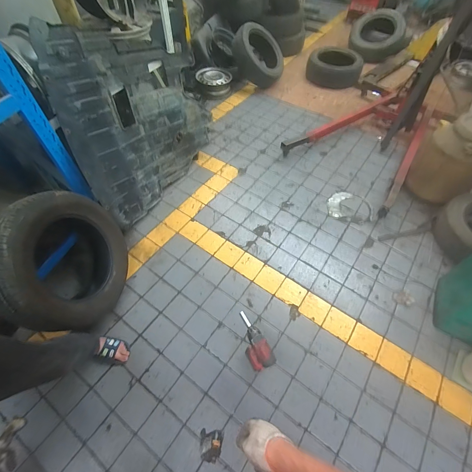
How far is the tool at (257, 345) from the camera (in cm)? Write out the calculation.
Opposite edges: (240, 311), (267, 368)
Actual span parallel to the image plane: about 30.1 cm
Span in the image = sqrt((267 - 240)^2 + (368 - 311)^2) = 63 px
Focal length: about 260 px
Distance = focal length * actual span / span in the image = 260 * 30.1 / 63 = 124.2 cm
